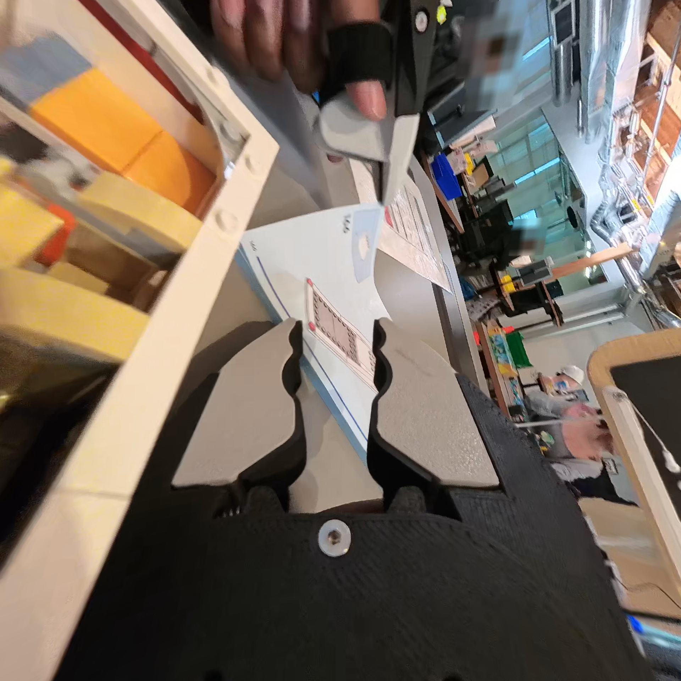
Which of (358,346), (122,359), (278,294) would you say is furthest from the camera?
(358,346)

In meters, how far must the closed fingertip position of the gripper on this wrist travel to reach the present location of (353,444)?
0.081

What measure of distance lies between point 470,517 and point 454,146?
3.226 m

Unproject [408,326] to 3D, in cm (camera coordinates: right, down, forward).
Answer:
(7.5, -1.6, 31.2)

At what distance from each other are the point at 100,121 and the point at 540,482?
0.130m

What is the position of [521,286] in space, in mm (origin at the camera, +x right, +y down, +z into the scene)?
(2409, -716, 3809)

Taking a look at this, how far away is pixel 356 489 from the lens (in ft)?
0.558

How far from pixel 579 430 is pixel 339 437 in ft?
6.961

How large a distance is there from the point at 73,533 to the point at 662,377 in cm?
54.5

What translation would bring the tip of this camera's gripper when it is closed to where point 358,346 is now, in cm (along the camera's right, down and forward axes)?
(1.4, 1.3, 6.6)

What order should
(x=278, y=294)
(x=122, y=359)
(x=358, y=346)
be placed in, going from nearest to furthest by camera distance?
(x=122, y=359), (x=278, y=294), (x=358, y=346)

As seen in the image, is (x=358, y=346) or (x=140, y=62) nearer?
(x=140, y=62)

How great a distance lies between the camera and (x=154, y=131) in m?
0.077

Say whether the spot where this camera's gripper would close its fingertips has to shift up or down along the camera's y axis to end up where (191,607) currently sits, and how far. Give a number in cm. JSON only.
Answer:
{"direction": "down", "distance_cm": 4.8}

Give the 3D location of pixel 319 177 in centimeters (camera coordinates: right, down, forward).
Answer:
(-1.8, -14.2, 24.9)

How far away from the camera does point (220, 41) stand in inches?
6.18

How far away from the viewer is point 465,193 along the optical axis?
15.042ft

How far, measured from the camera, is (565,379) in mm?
3387

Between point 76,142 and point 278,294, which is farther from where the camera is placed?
point 278,294

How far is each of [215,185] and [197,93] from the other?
0.021 metres

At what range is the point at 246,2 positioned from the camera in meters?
0.144

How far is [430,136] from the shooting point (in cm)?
171.4

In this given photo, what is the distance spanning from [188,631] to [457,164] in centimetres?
311.9

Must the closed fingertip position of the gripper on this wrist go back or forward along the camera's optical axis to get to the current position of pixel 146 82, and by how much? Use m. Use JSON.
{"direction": "back", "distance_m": 0.073}

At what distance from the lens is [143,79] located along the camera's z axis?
0.235 ft

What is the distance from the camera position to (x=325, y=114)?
16.8 centimetres
